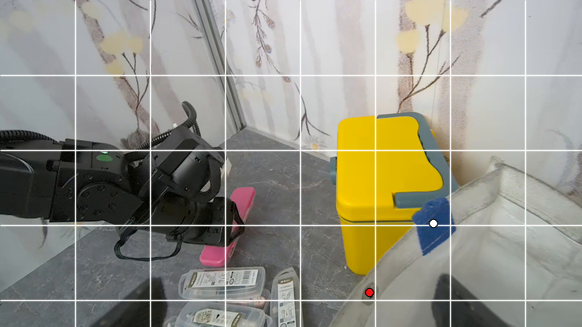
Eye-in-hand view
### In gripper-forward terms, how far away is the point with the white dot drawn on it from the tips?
0.104 m in the pointing direction.

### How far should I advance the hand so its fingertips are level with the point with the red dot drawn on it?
Around 0.064 m to go.

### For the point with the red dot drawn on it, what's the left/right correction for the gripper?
My estimate is 0.052 m right.

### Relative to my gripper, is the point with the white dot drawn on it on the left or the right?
Pretty sure it's right.

